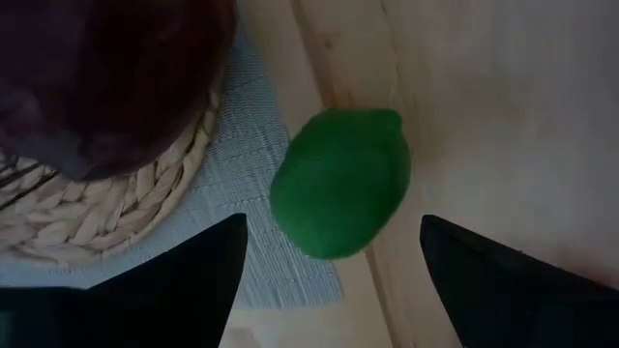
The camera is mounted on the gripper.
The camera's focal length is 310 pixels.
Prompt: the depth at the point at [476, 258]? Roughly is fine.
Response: Roughly 0.08m.

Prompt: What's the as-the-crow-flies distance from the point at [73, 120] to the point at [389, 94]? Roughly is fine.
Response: Roughly 0.11m.

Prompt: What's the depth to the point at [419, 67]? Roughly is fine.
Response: Roughly 0.12m.

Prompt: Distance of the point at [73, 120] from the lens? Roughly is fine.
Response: Roughly 0.08m.

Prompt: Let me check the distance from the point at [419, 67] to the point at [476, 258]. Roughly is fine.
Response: Roughly 0.08m.

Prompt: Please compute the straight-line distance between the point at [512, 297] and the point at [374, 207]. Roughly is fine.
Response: Roughly 0.05m.

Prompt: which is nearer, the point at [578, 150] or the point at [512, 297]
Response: The point at [512, 297].

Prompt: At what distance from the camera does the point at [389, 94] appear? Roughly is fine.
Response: Roughly 0.13m.

